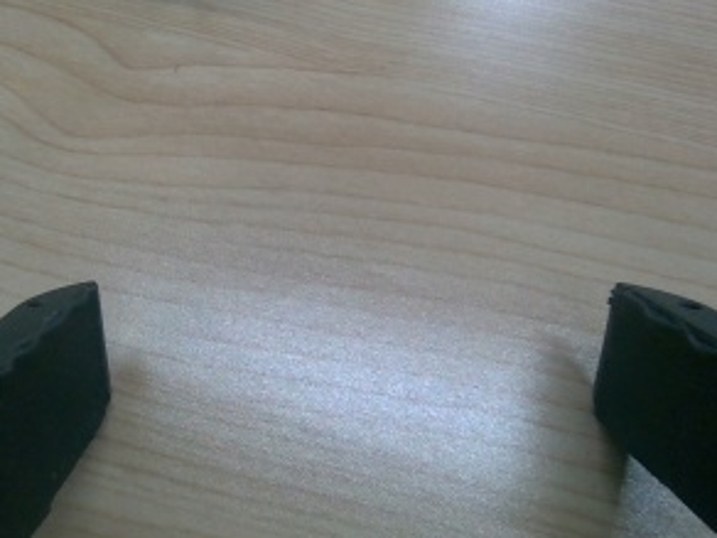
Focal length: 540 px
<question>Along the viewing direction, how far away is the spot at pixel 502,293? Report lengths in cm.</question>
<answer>approx. 11.2 cm</answer>
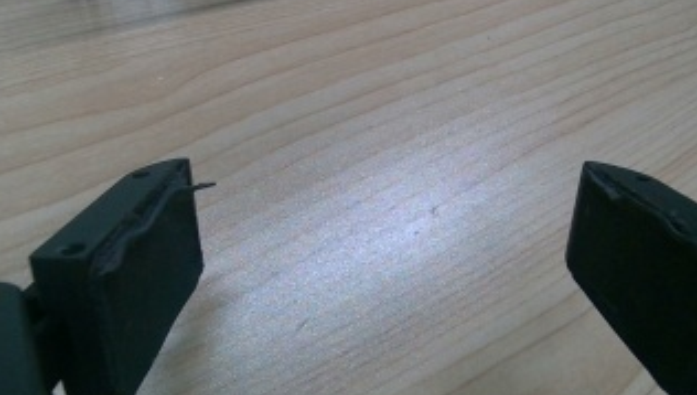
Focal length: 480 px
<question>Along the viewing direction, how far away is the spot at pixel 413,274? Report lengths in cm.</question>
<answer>approx. 12.8 cm</answer>
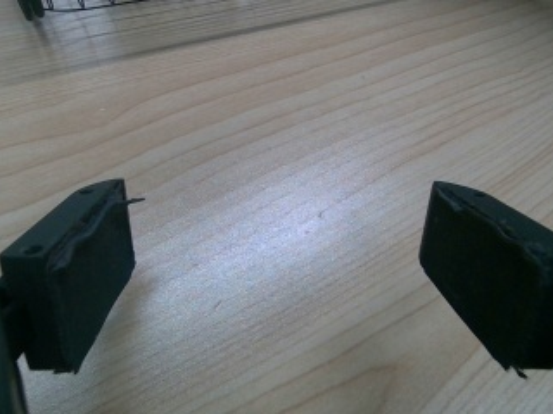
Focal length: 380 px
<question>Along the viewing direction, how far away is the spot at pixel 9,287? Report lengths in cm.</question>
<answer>approx. 6.2 cm</answer>
